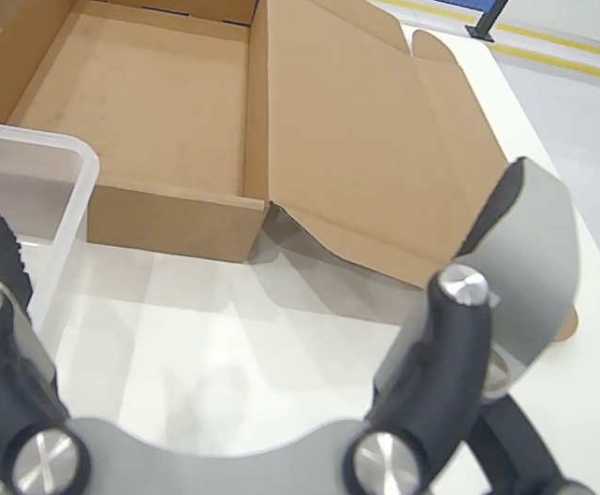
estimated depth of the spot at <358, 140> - 36.3 centimeters
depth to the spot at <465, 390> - 7.0 centimeters
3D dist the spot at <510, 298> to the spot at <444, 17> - 280.0 centimeters
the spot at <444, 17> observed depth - 244.6 centimeters
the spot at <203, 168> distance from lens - 35.8 centimeters
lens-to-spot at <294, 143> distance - 31.5 centimeters
